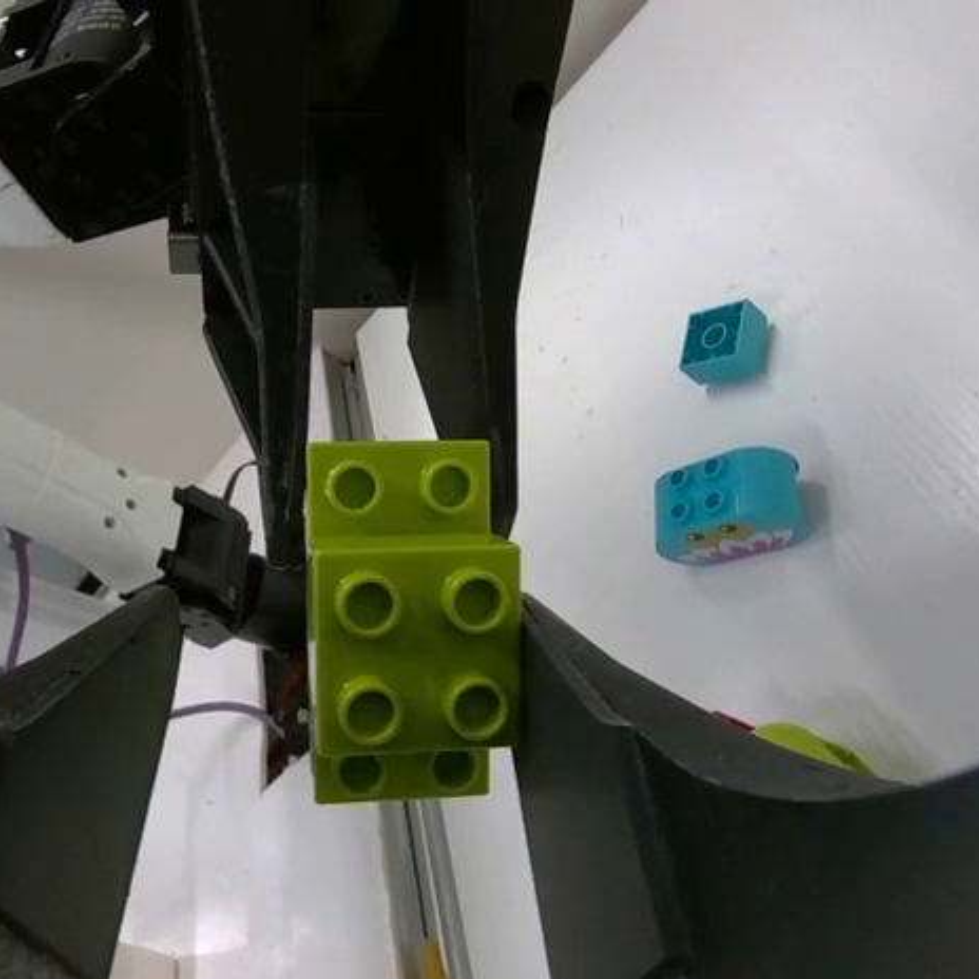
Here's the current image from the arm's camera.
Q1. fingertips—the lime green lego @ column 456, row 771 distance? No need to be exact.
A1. Close to 4cm.

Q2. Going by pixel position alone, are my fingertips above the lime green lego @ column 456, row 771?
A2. Yes.

